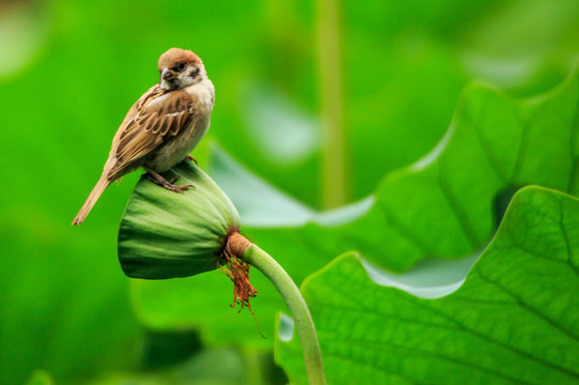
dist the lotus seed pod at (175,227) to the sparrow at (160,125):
6.4 cm
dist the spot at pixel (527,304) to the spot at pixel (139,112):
30.5 cm
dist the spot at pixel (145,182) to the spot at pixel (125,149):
2.4 cm
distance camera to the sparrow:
70.3 cm
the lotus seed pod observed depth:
69.2 cm
